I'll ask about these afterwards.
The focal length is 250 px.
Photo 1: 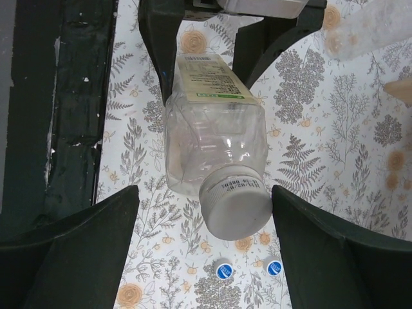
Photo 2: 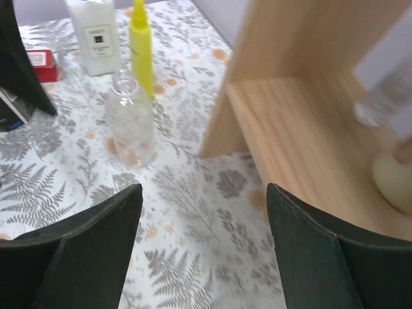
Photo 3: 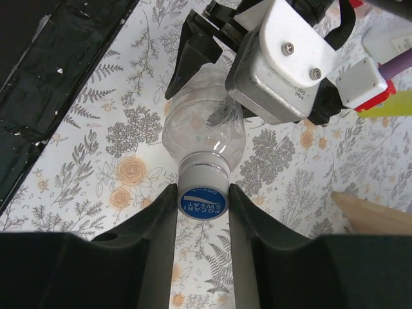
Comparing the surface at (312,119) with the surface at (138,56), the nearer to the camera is the surface at (312,119).
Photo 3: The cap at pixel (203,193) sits 133mm from the camera.
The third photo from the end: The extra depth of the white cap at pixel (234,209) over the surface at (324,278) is 58mm.
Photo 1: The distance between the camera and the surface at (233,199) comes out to 135mm.
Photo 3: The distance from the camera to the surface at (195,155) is 147mm.
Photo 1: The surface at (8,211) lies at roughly 355mm from the camera.
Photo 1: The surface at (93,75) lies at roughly 361mm from the camera.
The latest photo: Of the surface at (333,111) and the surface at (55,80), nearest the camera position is the surface at (333,111).
